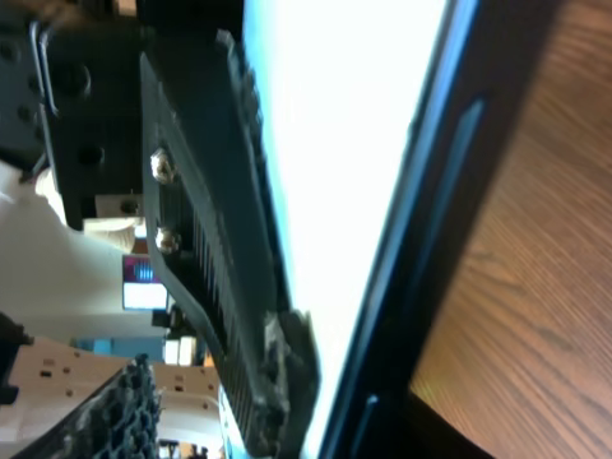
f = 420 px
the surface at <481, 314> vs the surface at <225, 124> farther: the surface at <481, 314>
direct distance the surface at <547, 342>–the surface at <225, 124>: 273 mm
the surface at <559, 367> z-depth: 269 mm
